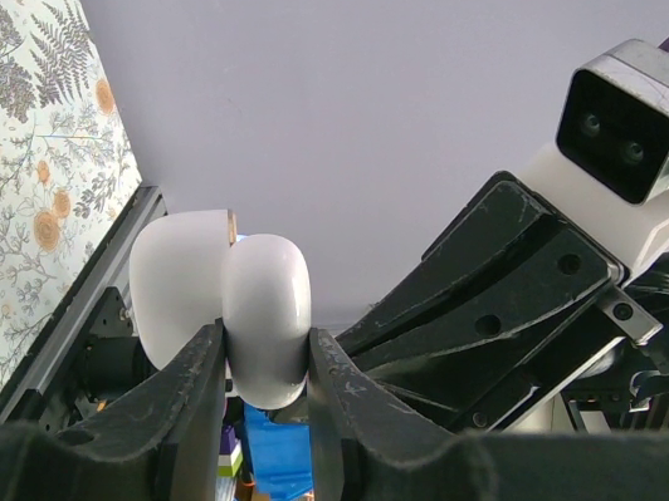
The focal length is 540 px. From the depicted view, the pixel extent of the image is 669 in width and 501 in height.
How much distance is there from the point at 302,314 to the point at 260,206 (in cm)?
66.1

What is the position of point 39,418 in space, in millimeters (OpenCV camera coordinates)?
(-253, 145, 432)

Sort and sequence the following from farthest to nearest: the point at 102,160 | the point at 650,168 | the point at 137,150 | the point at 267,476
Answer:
the point at 267,476 > the point at 137,150 > the point at 102,160 > the point at 650,168

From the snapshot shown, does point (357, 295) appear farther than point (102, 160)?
Yes

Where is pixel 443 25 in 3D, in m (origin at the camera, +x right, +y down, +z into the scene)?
(0.122, -0.257, 0.643)

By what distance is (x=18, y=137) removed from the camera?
17.92 inches

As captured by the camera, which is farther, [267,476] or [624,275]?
[267,476]

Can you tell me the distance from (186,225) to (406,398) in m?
0.11

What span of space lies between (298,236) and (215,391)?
0.70m

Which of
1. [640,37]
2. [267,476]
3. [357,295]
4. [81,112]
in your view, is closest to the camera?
[81,112]

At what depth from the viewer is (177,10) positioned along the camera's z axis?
2.057 ft

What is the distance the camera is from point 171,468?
0.212 ft

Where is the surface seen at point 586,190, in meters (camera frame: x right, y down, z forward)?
(0.093, -0.022, 0.214)

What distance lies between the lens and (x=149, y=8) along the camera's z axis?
624 millimetres

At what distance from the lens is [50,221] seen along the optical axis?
0.49 m

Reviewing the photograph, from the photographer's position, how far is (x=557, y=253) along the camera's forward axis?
7.67 inches

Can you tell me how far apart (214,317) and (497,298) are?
10.1cm

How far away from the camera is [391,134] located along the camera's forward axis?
71.8 cm

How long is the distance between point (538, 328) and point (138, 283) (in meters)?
0.14

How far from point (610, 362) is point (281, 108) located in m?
0.52

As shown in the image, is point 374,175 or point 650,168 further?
point 374,175

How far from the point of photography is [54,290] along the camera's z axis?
19.22 inches

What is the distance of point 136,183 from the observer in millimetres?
687
